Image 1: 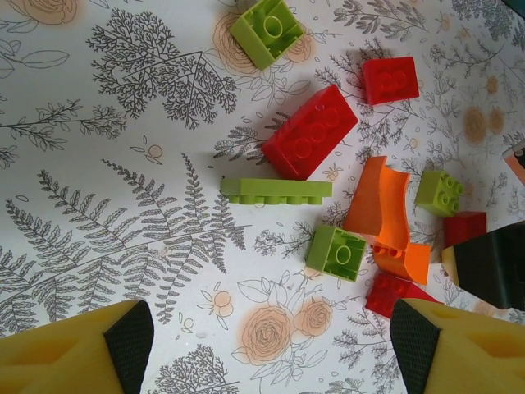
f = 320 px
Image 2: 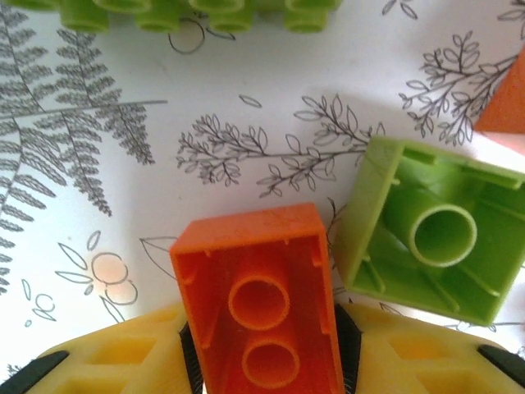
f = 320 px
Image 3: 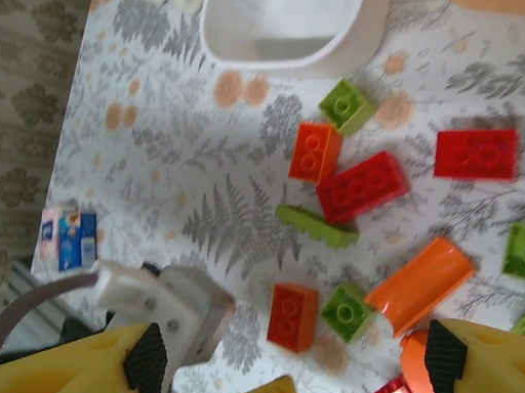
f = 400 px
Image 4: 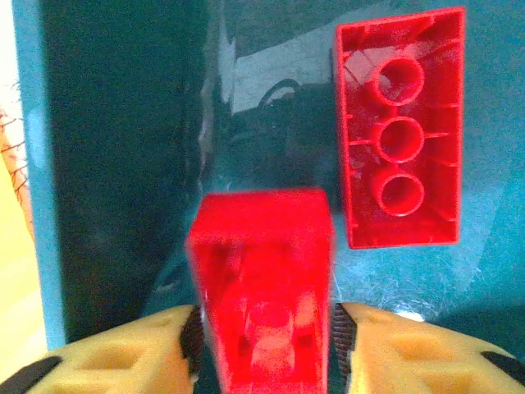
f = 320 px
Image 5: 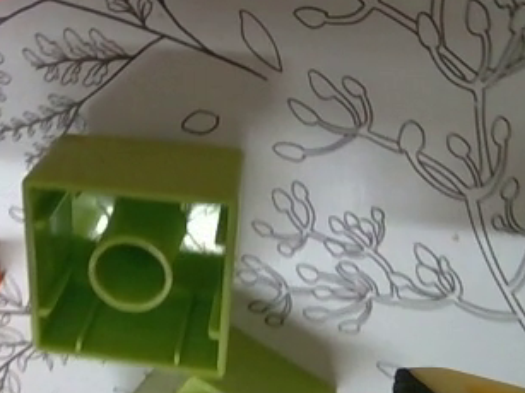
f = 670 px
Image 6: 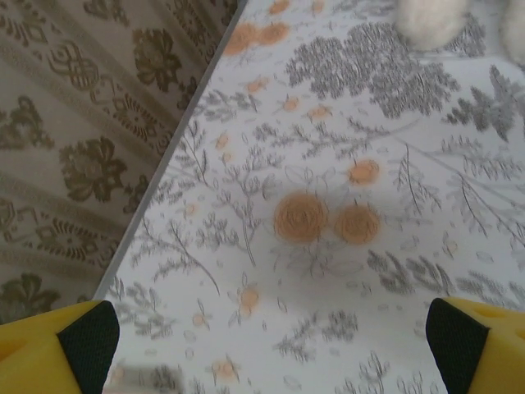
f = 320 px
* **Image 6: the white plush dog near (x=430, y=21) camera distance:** 226 mm
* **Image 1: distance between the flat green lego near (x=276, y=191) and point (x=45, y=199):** 119 mm
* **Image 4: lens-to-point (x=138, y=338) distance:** 70 mm
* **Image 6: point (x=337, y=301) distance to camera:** 199 mm
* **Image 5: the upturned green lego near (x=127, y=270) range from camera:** 106 mm
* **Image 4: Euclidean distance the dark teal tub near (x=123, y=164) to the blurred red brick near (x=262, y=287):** 45 mm
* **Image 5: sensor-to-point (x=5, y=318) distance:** 134 mm
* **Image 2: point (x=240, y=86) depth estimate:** 78 mm
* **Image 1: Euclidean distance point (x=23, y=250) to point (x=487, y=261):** 305 mm
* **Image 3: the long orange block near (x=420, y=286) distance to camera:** 258 mm
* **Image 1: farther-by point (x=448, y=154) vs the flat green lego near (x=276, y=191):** 122 mm
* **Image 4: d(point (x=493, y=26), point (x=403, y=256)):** 80 mm
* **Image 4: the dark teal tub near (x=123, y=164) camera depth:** 77 mm
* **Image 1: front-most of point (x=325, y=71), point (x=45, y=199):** Point (x=45, y=199)
